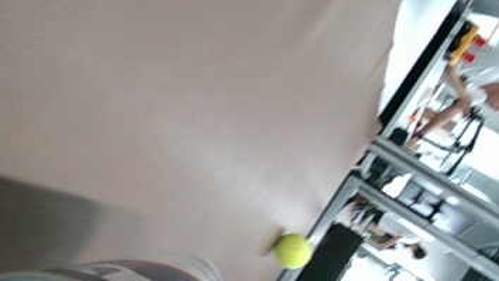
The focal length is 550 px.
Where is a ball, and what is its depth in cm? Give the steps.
Pixel: (293, 250)
Edges: (280, 264), (305, 239)
Size in pixels = √((305 - 280)² + (264 - 239)²) = 35 px
True size ≈ 6.7 cm
Distance = focal length · true size / size in pixels = 550 · 6.7 / 35 = 105.3 cm
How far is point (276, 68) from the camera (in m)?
0.444
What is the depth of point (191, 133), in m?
0.369
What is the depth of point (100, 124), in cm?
26.4
